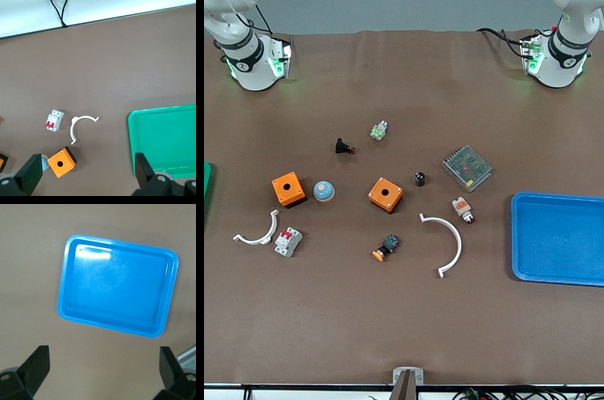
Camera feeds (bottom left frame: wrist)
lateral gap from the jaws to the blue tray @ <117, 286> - 1.3 cm right.
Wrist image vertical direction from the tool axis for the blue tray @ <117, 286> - Up.
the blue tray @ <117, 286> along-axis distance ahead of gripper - 41.9 cm.
